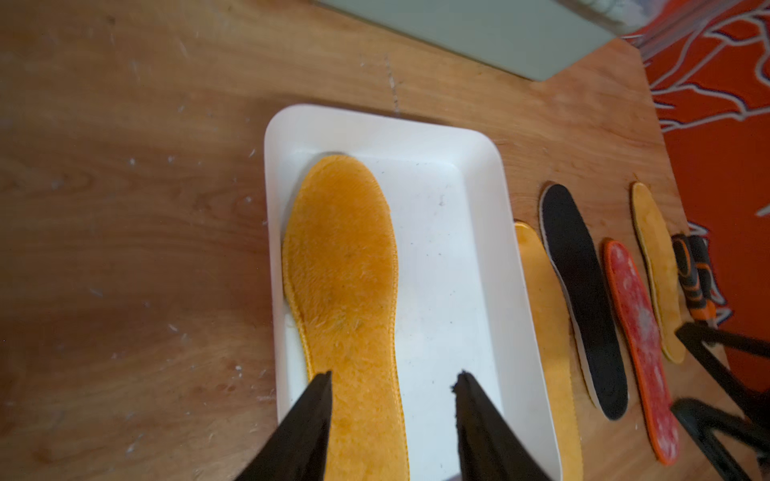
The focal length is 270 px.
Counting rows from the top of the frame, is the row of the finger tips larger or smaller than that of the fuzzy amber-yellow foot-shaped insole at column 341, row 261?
larger
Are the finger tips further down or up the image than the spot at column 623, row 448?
up
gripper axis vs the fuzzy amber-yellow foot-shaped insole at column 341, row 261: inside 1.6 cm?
no
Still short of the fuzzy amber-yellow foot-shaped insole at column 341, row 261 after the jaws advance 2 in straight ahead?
yes
